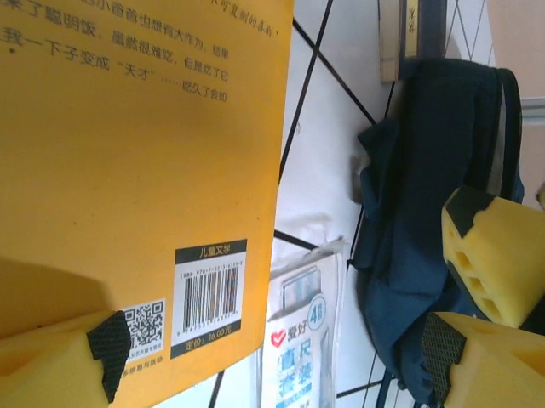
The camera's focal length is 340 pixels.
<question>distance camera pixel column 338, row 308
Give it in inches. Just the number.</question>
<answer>9.2</answer>
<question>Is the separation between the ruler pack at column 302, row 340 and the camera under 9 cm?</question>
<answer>Nope</answer>
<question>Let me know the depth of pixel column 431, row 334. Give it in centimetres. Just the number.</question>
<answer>9.1</answer>
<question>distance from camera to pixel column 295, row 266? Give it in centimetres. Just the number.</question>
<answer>19.0</answer>
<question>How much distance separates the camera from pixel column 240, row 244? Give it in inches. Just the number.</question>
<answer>5.3</answer>
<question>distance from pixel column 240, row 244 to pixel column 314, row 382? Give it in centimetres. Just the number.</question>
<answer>13.6</answer>
